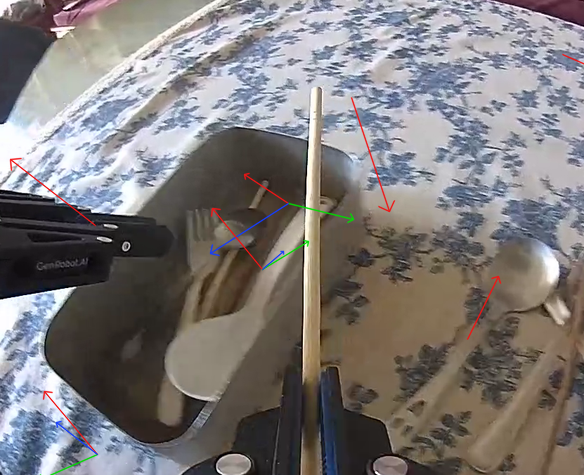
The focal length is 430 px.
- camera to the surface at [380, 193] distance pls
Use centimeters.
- about 32.2 centimeters
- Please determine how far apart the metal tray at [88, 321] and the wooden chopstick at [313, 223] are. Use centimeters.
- about 17.4 centimeters
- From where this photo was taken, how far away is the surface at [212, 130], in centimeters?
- about 40.9 centimeters
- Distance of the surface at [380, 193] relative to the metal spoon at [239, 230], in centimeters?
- about 10.8 centimeters
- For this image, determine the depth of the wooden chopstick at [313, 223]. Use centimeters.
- about 16.3 centimeters
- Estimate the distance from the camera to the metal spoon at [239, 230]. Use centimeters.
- about 30.5 centimeters
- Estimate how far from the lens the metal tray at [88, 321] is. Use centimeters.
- about 25.2 centimeters
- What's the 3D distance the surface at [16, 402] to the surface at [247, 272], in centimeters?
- about 20.0 centimeters
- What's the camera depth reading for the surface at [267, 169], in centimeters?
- about 32.7 centimeters
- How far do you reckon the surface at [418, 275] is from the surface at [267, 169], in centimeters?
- about 13.8 centimeters
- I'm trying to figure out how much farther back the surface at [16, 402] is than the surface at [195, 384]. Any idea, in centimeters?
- about 3.7 centimeters
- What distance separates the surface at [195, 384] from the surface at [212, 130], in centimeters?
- about 26.6 centimeters
